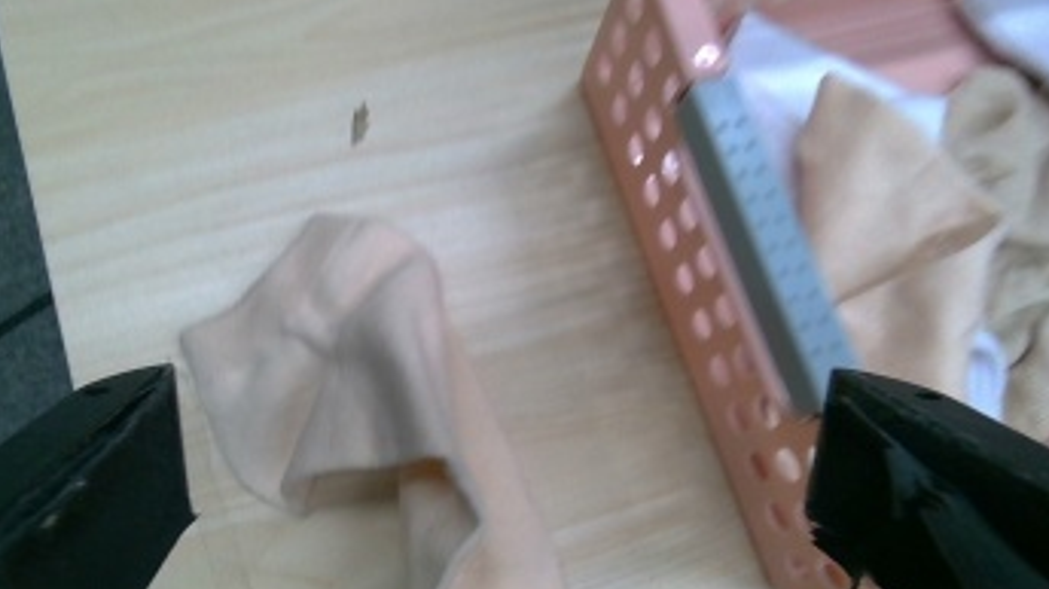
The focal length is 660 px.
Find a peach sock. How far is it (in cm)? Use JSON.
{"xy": [385, 434], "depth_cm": 20.0}
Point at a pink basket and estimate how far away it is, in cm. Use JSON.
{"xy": [690, 297], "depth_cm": 20.3}
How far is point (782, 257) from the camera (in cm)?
14.1
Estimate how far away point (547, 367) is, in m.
0.219
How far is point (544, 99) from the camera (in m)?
0.240
